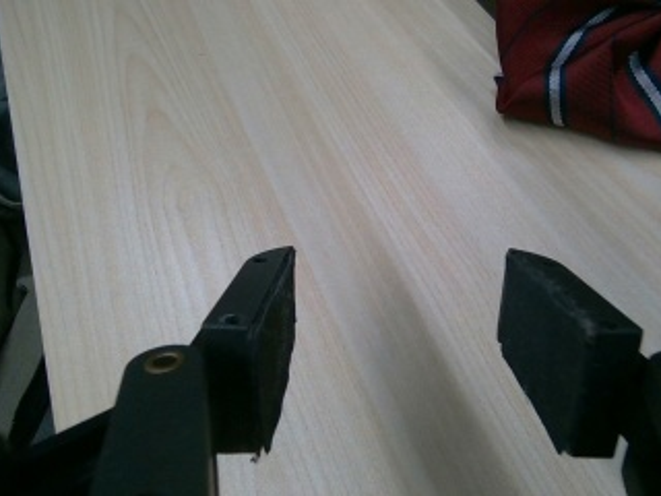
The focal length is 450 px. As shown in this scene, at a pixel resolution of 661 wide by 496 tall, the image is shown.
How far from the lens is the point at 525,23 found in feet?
0.506

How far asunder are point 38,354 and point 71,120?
0.428 ft

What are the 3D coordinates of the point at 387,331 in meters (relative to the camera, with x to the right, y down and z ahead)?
(0.020, 0.029, 0.155)

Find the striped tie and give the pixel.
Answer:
(631, 73)

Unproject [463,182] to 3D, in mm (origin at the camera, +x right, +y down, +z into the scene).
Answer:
(52, -25, 171)

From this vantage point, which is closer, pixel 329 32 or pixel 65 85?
pixel 329 32

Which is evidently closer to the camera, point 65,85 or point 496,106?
point 496,106

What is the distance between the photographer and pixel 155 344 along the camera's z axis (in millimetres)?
171

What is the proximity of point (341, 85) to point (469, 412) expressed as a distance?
145 mm

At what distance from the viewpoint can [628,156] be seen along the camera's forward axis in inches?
6.36

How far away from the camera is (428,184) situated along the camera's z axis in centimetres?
17.4

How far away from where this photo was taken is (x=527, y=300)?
0.282 feet

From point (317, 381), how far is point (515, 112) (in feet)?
0.409

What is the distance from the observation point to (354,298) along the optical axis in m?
0.162

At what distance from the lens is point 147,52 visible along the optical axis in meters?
0.236

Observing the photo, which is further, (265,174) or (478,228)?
(265,174)

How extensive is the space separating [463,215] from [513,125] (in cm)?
4.6

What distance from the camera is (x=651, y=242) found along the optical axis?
0.148 meters
